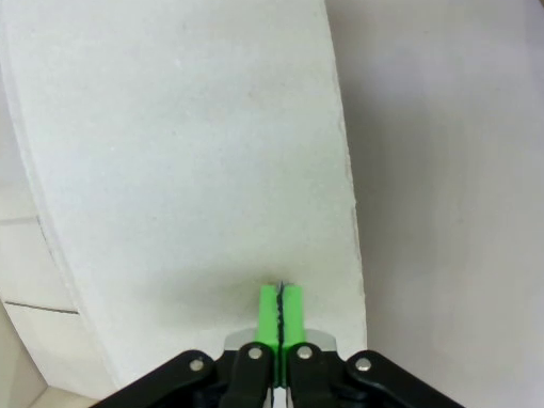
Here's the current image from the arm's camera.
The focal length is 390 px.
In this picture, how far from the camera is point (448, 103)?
Approx. 183 millimetres
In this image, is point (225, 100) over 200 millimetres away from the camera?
No
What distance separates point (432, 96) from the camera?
Approx. 184 millimetres
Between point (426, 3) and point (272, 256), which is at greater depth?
Point (426, 3)
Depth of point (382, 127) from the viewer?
Approx. 196 millimetres
